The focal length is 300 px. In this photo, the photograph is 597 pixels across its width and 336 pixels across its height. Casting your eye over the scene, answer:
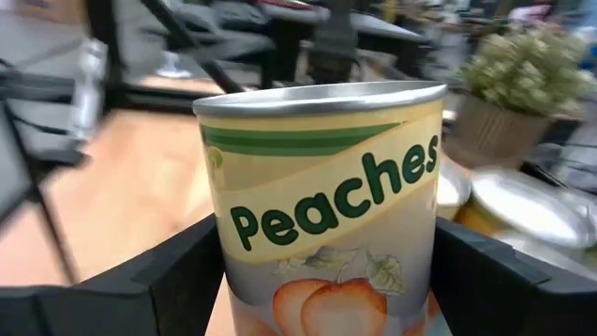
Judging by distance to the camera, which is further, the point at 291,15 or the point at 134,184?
the point at 291,15

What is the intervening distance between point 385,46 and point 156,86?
63.6 centimetres

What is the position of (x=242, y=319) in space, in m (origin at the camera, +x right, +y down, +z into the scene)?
(-0.016, 0.042, 0.084)

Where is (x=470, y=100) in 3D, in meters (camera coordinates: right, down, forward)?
(0.288, -0.112, 0.505)

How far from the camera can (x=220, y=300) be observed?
8.05 inches

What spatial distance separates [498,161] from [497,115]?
0.268ft

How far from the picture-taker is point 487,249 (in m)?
0.074

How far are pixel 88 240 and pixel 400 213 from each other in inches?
11.94

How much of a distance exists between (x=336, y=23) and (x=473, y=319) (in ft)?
1.657

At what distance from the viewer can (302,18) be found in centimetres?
80.0

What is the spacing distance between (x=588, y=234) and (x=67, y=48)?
426.5 cm

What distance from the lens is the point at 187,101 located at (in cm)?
53.6

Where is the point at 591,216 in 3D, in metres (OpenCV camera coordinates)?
(0.181, 0.030, 0.187)

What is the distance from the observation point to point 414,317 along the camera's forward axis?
8.2cm

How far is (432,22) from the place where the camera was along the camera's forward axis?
162.39 inches

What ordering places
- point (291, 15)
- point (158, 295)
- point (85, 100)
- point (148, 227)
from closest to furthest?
point (158, 295)
point (148, 227)
point (85, 100)
point (291, 15)

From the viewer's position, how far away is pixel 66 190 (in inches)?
12.75

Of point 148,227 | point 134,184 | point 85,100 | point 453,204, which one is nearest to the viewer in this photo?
point 453,204

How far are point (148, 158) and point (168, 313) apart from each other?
38.1 cm

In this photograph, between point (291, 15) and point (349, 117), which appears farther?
point (291, 15)

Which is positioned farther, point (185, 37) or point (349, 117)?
point (185, 37)

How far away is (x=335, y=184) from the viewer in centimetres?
6.6

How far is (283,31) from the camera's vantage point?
0.821m
